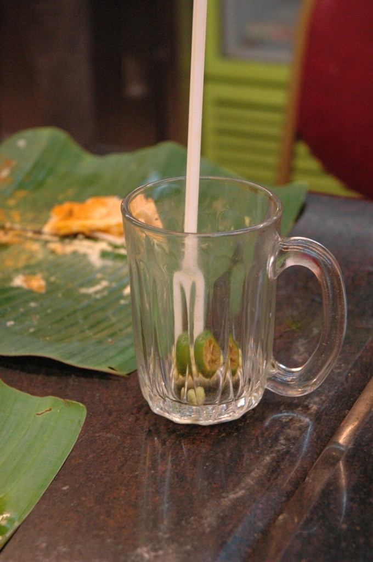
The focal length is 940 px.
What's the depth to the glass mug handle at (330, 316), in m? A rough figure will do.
I'd estimate 0.48 m.
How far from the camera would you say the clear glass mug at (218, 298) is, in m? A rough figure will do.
About 0.46 m.
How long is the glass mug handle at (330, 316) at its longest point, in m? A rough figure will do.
About 0.08 m.
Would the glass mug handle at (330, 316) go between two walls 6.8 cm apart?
yes
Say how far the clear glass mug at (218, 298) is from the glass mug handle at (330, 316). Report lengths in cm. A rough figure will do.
Looks like 6 cm.
